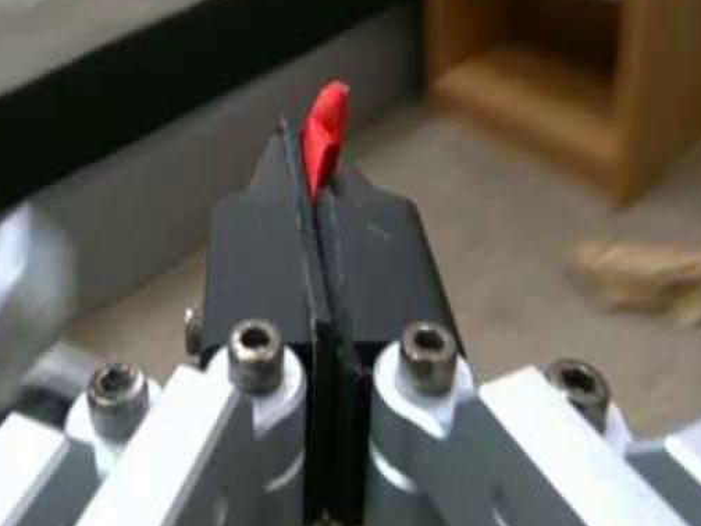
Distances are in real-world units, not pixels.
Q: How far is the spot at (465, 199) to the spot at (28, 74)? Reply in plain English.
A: Approximately 71.9 cm.
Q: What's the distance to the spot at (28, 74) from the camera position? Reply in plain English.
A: 86.2 cm, roughly.
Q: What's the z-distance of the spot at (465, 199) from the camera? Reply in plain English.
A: It's 119.8 cm away.
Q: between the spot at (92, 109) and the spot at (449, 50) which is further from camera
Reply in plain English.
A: The spot at (449, 50) is the farther one.
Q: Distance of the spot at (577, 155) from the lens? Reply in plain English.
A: 116.1 cm from the camera.
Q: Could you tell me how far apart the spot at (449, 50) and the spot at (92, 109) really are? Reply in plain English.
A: Best guess: 70.7 cm.
